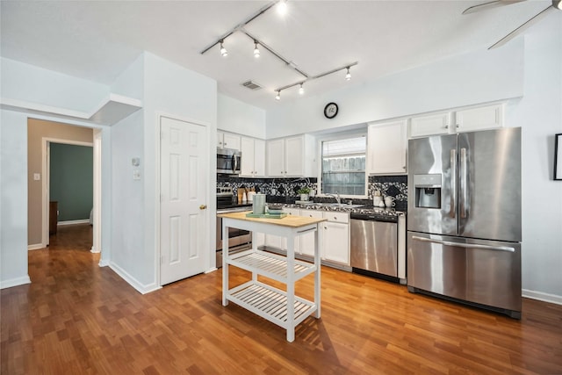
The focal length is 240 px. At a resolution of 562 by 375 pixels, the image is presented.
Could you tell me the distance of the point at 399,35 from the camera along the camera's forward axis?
2.48m

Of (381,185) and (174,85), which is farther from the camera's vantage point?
(381,185)

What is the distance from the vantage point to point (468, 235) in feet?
8.25

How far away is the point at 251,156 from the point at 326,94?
5.87 ft

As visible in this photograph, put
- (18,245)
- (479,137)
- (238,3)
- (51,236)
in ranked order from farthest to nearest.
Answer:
1. (51,236)
2. (18,245)
3. (479,137)
4. (238,3)

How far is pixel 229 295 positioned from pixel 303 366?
42.6 inches

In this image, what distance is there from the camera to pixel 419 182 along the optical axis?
2.77m

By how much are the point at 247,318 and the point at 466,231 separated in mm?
2468

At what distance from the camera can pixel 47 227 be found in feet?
15.2

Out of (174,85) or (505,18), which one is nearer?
(505,18)

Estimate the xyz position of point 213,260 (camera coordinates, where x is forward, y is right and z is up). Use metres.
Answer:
(3.56, -1.02, -1.10)

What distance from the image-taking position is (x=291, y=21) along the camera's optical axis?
2268 mm

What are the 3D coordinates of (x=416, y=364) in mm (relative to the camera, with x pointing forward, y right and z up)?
(1706, 983, -1279)

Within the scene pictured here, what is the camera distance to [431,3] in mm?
2045

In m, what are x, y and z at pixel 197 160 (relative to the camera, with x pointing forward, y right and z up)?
(3.33, -1.19, 0.39)

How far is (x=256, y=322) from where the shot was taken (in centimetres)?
222

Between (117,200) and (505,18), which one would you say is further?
(117,200)

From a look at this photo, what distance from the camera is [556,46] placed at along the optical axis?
2578 millimetres

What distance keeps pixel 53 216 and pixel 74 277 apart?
3.46 meters

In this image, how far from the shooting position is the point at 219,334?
6.73 ft

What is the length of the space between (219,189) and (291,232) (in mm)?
2646

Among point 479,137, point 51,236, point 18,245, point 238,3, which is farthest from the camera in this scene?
point 51,236

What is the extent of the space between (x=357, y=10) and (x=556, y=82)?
242cm
